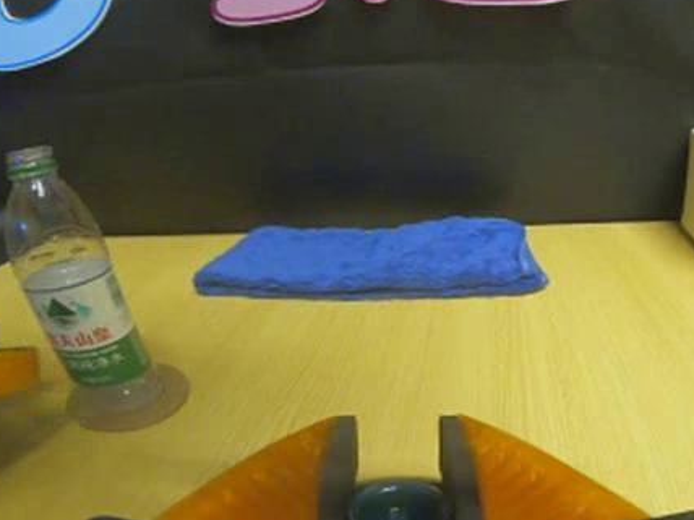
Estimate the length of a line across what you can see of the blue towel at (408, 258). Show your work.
Actual size ~ 34.7 cm
Opposite edges: (202, 268), (531, 253)
Size in pixels = sqrt((531 - 202)**2 + (268 - 253)**2) = 329 px
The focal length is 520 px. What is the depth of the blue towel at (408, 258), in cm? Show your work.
Distance = focal length * actual size / size in pixels = 520 * 34.7 / 329 = 54.8 cm
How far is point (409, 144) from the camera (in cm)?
56.8
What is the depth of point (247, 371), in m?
0.38
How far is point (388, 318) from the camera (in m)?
0.45
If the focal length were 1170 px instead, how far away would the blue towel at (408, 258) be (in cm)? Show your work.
Distance = focal length * actual size / size in pixels = 1170 * 34.7 / 329 = 123.4 cm
